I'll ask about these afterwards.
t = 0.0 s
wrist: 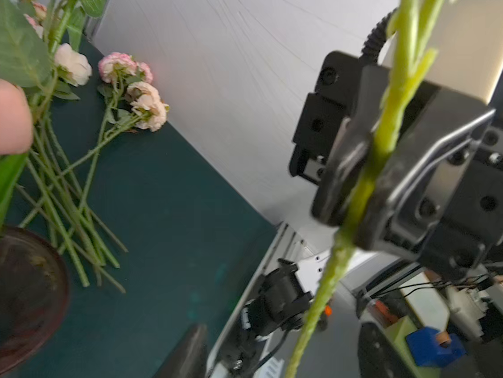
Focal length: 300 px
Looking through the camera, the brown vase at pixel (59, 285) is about 240 millimeters away.
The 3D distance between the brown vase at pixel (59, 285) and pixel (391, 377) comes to 243 millimeters.
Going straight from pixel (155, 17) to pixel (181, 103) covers 206 millimeters.
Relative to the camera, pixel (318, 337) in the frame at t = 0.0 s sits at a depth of 662 millimeters.
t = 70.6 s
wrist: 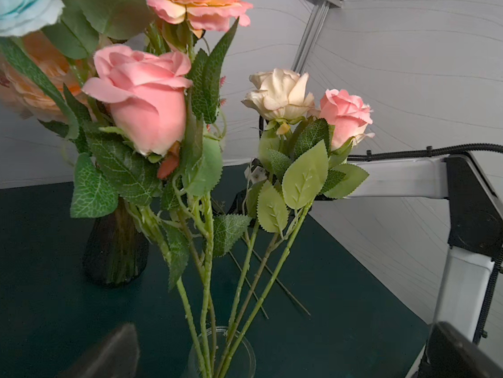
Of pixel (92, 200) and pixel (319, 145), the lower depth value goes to pixel (92, 200).
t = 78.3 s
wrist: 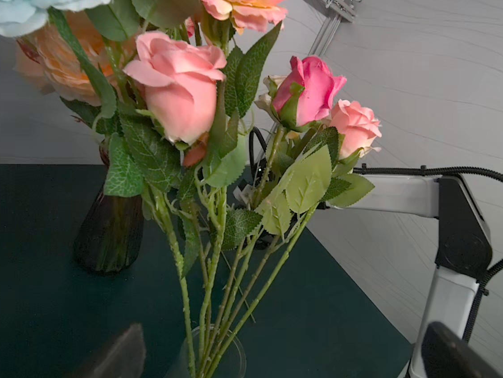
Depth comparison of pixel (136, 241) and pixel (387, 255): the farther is pixel (387, 255).
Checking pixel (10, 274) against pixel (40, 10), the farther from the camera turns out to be pixel (10, 274).
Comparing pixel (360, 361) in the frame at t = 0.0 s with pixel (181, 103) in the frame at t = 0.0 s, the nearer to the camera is pixel (360, 361) in the frame at t = 0.0 s.
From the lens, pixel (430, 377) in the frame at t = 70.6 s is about 437 millimeters away.
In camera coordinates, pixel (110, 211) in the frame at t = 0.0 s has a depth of 548 millimeters.
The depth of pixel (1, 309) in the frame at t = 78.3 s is 456 millimeters.
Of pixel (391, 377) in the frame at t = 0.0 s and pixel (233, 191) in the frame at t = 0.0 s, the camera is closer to pixel (391, 377) in the frame at t = 0.0 s.
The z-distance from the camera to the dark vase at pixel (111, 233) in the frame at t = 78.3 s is 519 millimeters.
